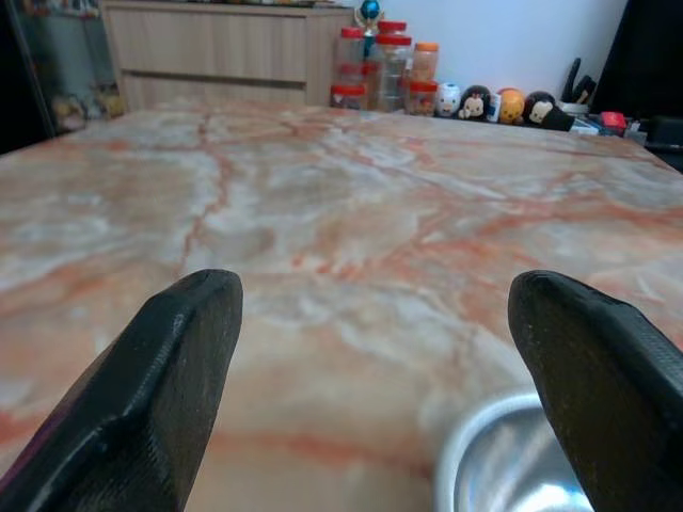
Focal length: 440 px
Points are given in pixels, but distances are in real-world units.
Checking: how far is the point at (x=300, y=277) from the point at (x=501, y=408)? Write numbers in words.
nineteen centimetres
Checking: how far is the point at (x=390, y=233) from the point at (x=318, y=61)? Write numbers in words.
ninety-nine centimetres
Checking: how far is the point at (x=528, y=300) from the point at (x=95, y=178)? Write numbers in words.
fifty-three centimetres
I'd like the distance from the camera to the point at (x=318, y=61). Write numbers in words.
one hundred twenty-three centimetres
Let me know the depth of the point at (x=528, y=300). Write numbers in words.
nine centimetres
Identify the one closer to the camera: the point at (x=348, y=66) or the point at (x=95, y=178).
the point at (x=95, y=178)
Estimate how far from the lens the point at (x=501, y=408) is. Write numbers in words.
eighteen centimetres
